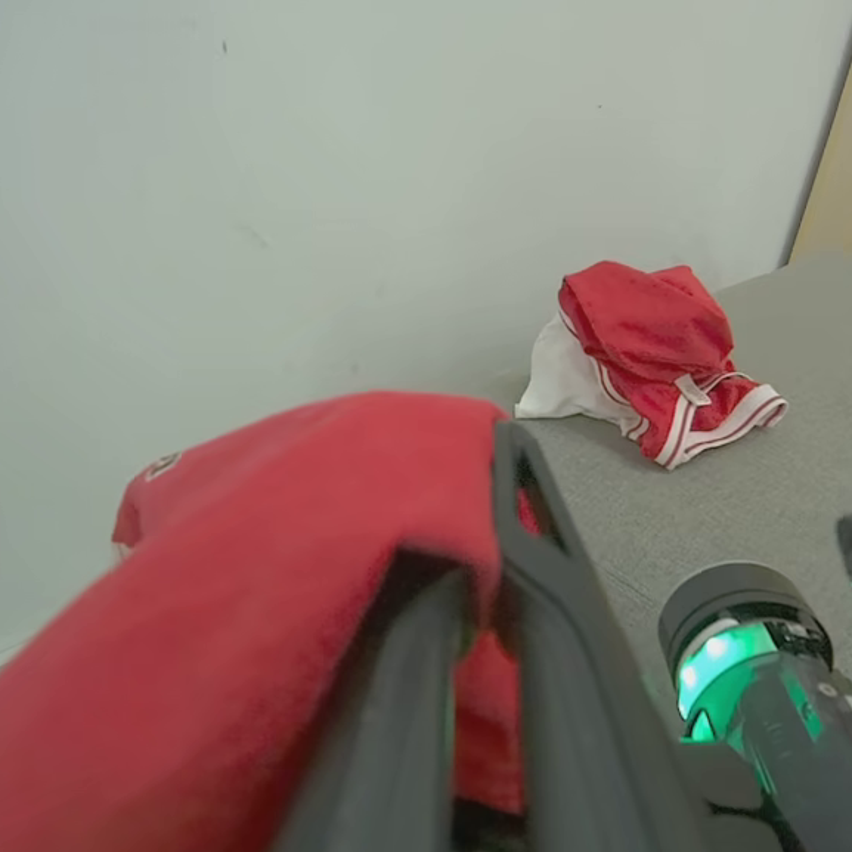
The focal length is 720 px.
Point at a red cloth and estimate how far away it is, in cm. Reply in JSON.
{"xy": [646, 316], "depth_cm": 54.3}
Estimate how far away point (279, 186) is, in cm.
70.5
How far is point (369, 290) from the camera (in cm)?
84.3
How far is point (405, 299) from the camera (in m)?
0.889
